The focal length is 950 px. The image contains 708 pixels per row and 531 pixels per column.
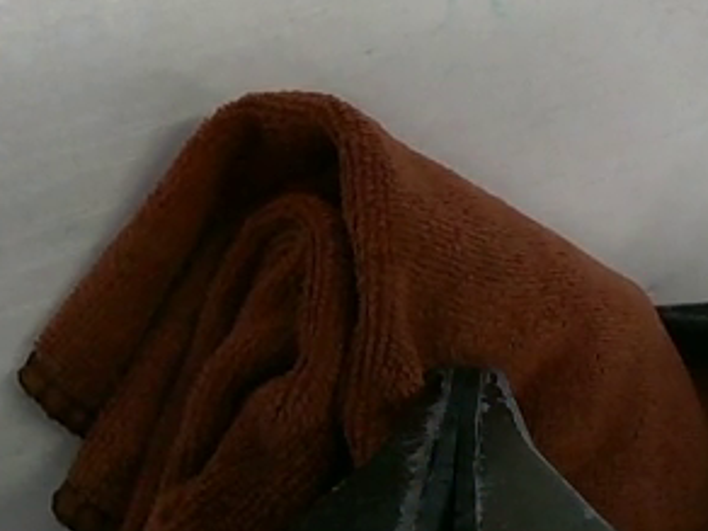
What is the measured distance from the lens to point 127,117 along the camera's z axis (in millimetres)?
158

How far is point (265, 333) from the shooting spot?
14.4cm

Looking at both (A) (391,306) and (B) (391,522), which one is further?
(A) (391,306)

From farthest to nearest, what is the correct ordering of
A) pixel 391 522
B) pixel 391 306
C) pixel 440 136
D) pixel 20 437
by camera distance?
pixel 440 136, pixel 20 437, pixel 391 306, pixel 391 522

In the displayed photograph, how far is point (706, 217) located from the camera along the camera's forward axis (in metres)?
0.232

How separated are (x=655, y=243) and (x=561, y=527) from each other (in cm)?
15.2

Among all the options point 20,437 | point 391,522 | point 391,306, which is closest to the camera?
point 391,522

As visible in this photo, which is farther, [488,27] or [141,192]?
[488,27]

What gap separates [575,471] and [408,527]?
77mm

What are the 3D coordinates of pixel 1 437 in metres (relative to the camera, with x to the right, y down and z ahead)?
(-0.052, 0.026, 0.154)

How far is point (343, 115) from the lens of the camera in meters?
0.147

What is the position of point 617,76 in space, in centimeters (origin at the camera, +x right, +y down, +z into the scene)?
(6.0, -4.4, 21.1)

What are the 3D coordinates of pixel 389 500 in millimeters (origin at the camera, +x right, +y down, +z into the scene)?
(4, 23, 94)

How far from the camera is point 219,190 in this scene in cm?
15.5

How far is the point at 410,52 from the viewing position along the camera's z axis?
182 millimetres

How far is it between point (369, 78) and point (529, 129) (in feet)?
0.133

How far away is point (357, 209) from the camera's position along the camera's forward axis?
0.140 m

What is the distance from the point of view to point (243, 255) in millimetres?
152

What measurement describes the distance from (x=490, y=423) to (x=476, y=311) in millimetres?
30

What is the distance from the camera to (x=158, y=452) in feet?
0.497

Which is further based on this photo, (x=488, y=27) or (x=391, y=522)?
(x=488, y=27)

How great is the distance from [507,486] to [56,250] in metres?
0.088

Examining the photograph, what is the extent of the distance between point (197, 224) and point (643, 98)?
0.379 feet
